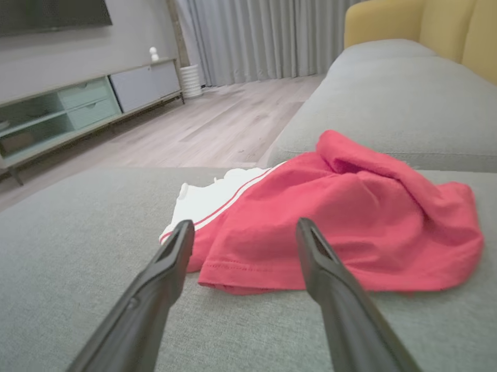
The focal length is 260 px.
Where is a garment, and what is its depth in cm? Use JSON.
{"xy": [396, 222], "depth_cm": 20.4}
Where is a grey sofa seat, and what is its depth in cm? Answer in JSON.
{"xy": [405, 101], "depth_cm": 58.4}
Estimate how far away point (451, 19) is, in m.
1.20
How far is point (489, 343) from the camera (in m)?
0.14
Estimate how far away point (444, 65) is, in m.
0.90
